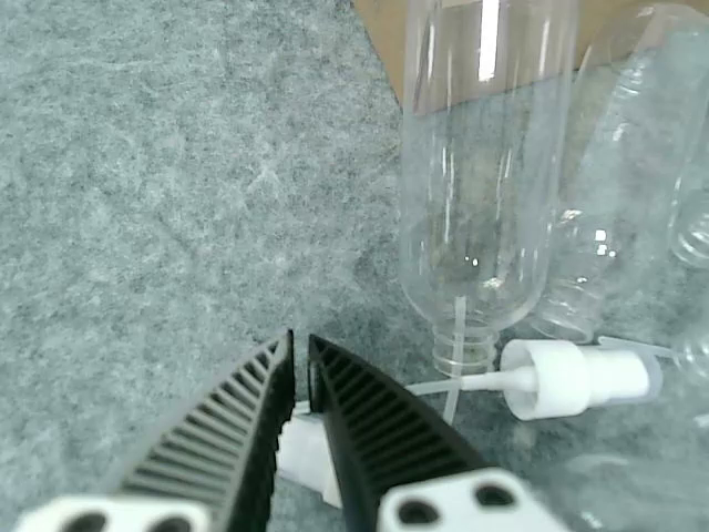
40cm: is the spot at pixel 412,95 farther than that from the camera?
no
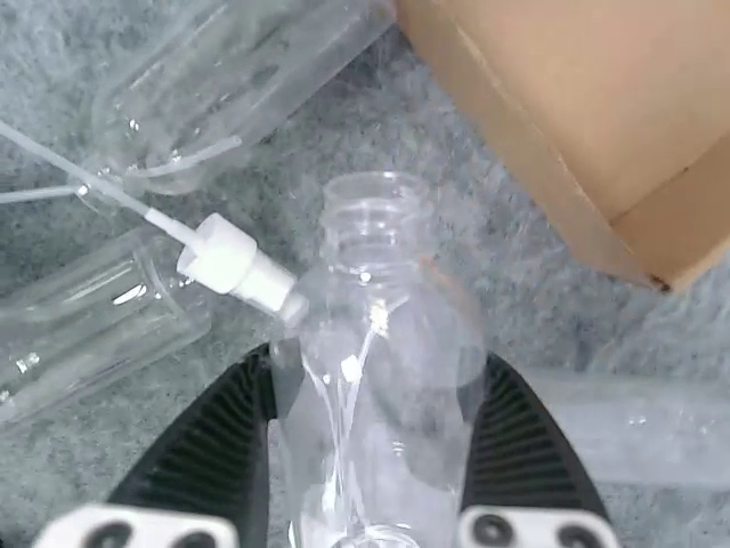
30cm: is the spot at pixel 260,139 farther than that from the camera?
no
